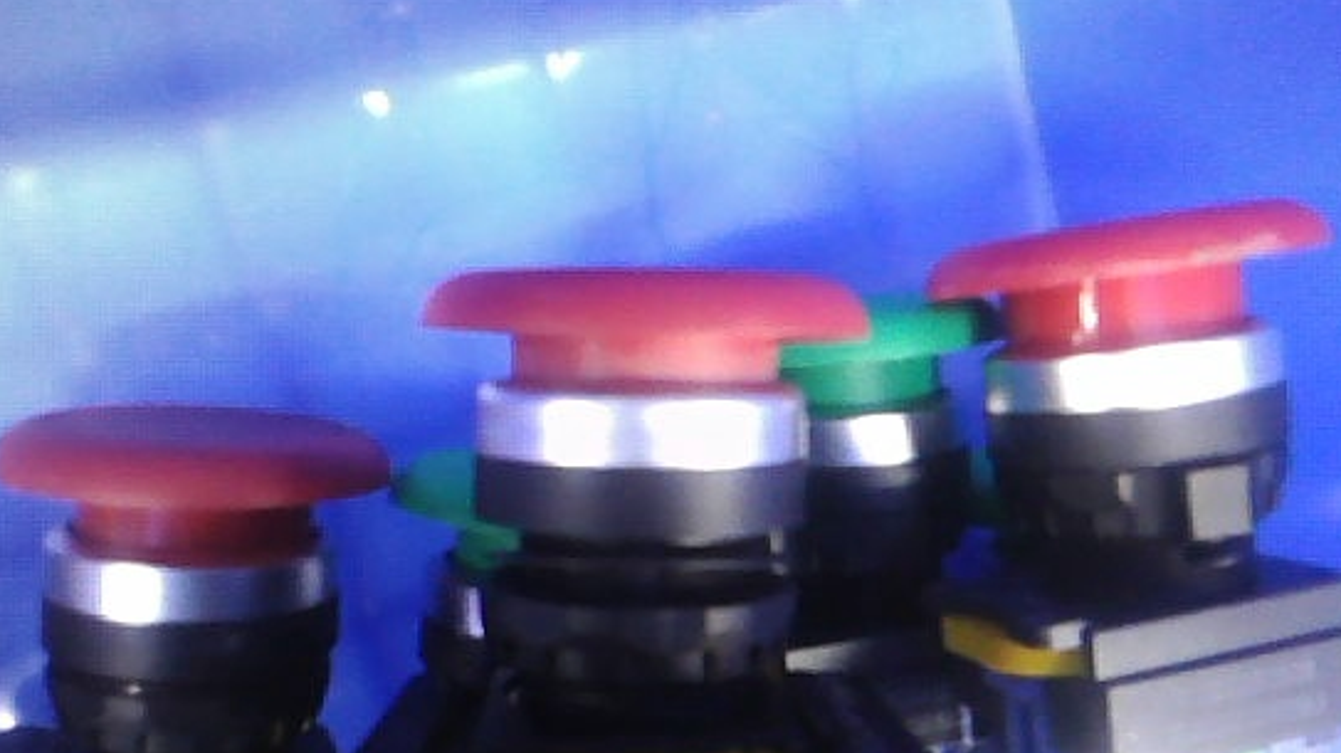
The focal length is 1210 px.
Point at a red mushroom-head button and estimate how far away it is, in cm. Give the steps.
Pixel: (613, 327)
Edges: (430, 325), (870, 325)
Span in the image = 870 - 430 = 440 px
Actual span ≈ 3.7 cm
Distance from the camera = focal length · actual span / span in the image = 1210 · 3.7 / 440 = 10.2 cm
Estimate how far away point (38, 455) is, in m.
0.11
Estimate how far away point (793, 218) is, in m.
0.16
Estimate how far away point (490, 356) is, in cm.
15.4
